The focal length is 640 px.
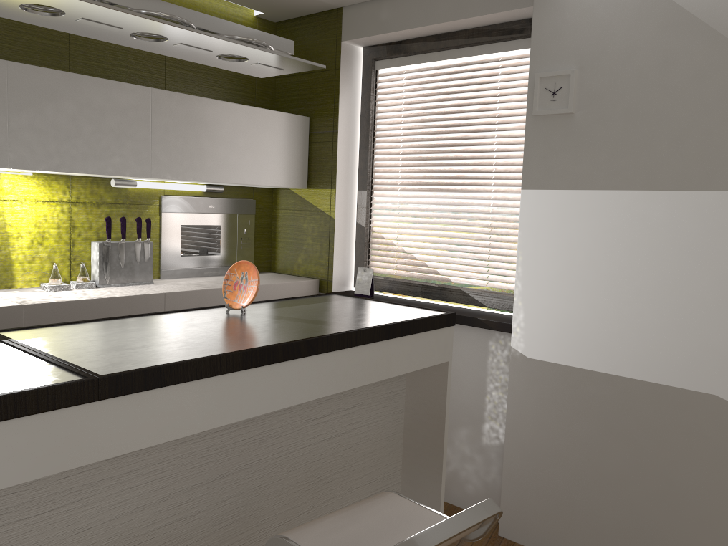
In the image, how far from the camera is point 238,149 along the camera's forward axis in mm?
3469

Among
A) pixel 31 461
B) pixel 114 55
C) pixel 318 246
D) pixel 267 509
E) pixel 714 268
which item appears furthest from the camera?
pixel 318 246

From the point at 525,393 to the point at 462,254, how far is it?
87 cm

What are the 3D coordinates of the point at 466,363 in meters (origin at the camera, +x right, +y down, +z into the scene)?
(0.52, 0.46, 3.24)

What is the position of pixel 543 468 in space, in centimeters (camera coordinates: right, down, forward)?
(81, 88, 287)

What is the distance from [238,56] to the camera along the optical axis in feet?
6.98

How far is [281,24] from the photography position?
3989mm

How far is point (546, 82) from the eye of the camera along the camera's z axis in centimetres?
275

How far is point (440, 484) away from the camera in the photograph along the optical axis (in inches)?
102

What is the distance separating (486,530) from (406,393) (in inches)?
44.4

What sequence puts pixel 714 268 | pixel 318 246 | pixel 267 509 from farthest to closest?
pixel 318 246 > pixel 714 268 > pixel 267 509

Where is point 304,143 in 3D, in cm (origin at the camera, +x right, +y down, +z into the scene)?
(-36, -78, 383)

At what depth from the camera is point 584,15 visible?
265 centimetres

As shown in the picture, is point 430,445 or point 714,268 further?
point 430,445

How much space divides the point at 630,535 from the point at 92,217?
2898mm

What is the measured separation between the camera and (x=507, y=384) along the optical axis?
3.09m

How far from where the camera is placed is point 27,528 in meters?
1.53

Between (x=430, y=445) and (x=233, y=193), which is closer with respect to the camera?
(x=430, y=445)

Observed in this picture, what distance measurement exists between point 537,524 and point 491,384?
66 centimetres

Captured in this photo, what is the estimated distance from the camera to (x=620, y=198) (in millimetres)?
2587

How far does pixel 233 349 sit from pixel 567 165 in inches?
67.1

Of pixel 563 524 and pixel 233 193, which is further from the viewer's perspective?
pixel 233 193

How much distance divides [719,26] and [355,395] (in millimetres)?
1917
